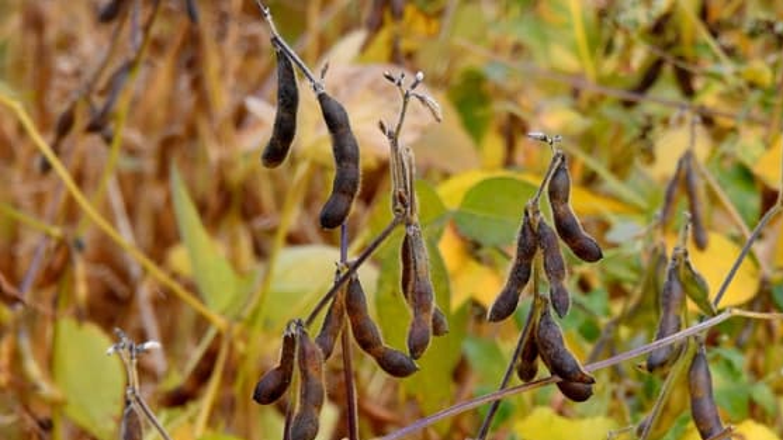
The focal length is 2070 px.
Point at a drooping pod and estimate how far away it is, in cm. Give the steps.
Location: (340, 162)
Opposite edges: (336, 100), (342, 222)
Apparent size = sqrt((342 - 336)**2 + (222 - 100)**2) = 122 px
Physical size ~ 4.3 cm
Distance from the camera = focal length * physical size / apparent size = 2070 * 4.3 / 122 = 73.0 cm
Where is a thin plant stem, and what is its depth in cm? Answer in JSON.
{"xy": [550, 380], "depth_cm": 74.0}
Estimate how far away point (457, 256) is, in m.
1.005
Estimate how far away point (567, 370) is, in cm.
72.5
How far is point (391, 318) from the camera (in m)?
0.880
